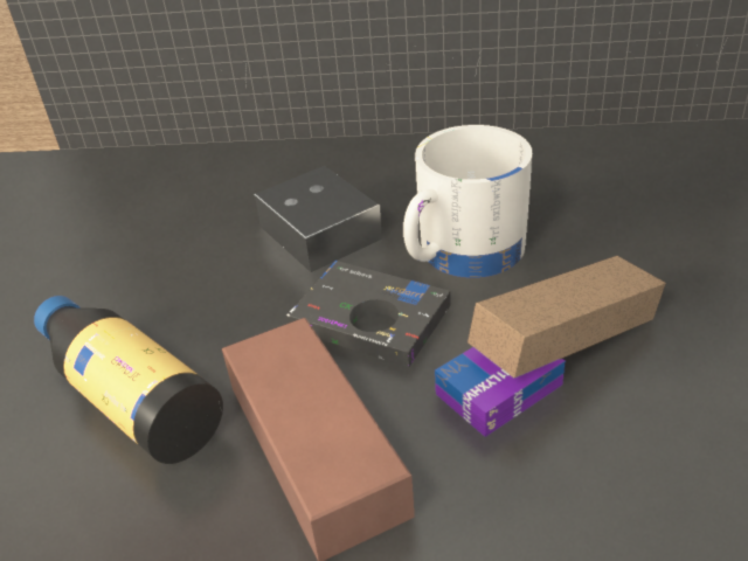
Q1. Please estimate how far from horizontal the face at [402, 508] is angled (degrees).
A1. 90

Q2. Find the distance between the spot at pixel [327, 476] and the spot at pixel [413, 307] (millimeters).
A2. 170

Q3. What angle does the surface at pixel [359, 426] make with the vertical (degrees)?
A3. 90

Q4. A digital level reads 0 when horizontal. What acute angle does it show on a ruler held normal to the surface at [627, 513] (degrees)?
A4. 90

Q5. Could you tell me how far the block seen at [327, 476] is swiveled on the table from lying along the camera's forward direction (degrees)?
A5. 23

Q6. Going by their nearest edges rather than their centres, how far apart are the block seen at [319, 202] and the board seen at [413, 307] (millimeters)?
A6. 15

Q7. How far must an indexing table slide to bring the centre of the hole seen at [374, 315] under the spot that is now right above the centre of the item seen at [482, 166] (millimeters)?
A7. 121

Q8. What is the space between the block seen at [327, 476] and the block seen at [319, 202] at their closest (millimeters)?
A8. 97

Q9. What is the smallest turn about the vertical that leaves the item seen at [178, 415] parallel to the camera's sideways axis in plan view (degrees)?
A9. 43

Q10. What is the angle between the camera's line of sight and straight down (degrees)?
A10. 52

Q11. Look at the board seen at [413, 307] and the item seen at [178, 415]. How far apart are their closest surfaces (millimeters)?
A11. 86

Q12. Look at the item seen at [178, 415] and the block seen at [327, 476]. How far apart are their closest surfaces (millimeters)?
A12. 12

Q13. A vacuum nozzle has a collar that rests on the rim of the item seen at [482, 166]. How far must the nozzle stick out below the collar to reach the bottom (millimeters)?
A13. 78

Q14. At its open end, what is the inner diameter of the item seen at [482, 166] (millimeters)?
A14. 75

